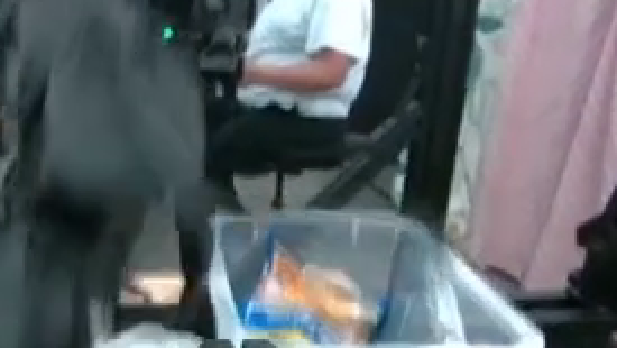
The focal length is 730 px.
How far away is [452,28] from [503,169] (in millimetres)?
2565

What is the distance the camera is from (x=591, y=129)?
2.677 metres

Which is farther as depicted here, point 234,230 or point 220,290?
point 234,230

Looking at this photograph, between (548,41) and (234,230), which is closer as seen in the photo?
(234,230)

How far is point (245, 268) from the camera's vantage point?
63.5cm

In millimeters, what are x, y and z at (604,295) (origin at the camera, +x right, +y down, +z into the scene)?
(311, 133, 841)

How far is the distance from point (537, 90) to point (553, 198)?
16.46 inches

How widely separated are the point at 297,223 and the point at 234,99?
1677mm

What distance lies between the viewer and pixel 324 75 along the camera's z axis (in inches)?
87.02

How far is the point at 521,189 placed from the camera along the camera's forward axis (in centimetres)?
308.2

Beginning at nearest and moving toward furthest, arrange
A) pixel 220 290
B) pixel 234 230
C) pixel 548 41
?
pixel 220 290 < pixel 234 230 < pixel 548 41

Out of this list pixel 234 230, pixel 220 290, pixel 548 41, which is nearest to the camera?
pixel 220 290

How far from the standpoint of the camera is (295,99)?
91.48 inches

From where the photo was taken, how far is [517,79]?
3.114 meters

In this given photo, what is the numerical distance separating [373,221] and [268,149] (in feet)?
5.530

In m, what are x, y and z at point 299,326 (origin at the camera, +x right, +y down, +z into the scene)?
(-0.009, 0.125, 0.594)

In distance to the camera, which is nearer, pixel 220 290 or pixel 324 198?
pixel 220 290

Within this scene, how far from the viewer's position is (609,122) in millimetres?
2642

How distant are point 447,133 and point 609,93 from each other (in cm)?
212.6

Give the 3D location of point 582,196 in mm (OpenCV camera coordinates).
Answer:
(919, 87, 2719)

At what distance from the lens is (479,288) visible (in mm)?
522

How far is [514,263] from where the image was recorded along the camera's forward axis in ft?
10.163

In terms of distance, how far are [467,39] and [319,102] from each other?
1.663 m
